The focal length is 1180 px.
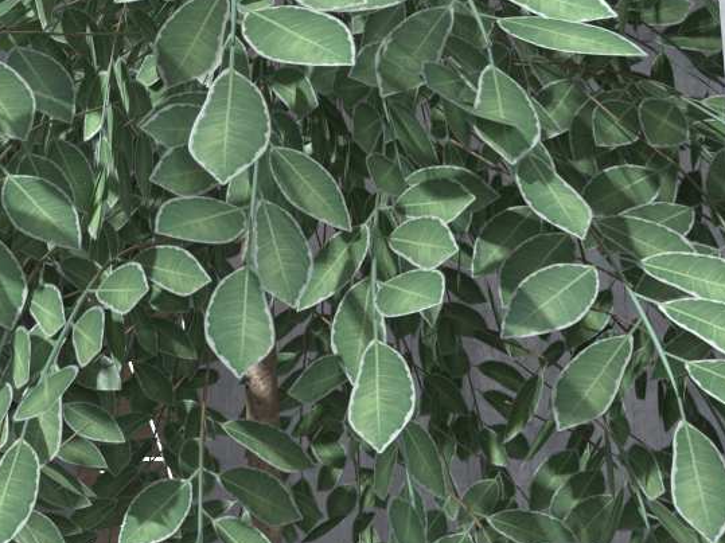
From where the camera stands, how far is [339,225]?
705mm

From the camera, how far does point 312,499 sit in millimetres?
1328

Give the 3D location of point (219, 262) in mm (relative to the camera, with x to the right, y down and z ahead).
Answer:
(-151, -8, 1260)

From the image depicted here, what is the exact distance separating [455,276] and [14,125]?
2.29 feet

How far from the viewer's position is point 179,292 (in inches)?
26.7

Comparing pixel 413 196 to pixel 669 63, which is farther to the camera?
pixel 669 63

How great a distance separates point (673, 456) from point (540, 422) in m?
3.52

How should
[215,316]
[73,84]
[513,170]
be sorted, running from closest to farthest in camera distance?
[215,316] → [513,170] → [73,84]

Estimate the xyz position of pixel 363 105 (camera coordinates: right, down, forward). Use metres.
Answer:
(0.00, -0.10, 0.77)

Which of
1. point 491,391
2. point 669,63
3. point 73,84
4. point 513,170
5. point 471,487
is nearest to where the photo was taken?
point 513,170

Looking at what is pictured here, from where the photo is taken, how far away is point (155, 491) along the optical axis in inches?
27.3

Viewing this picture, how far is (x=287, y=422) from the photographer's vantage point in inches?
52.2

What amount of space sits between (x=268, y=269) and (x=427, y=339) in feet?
1.88

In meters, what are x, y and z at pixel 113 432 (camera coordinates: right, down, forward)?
(-0.22, 0.14, 1.03)

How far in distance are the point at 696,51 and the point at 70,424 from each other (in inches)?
25.6

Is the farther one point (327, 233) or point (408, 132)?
point (327, 233)

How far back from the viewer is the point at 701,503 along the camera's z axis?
0.59m

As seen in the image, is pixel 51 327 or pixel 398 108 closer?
pixel 51 327

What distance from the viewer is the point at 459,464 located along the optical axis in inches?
163

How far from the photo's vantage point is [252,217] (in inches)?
25.1

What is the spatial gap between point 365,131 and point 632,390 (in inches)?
133

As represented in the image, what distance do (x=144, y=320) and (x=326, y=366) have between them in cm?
55

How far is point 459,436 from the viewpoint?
1.25 meters
